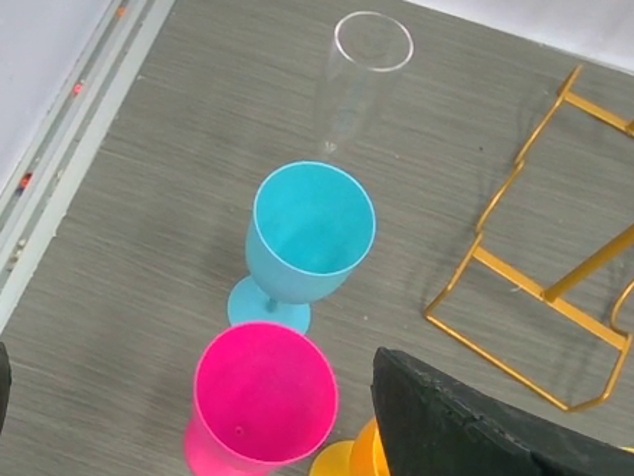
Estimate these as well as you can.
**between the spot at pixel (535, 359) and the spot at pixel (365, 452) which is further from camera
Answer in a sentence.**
The spot at pixel (535, 359) is the more distant one.

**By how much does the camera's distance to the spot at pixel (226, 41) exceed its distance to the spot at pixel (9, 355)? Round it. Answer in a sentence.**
The spot at pixel (226, 41) is farther by 22cm.

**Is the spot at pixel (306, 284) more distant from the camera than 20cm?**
yes

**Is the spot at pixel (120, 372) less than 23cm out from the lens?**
no

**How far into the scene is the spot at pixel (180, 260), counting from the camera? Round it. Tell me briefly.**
Looks like 56cm.

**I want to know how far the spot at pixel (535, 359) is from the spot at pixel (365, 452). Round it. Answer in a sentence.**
It's about 29cm.

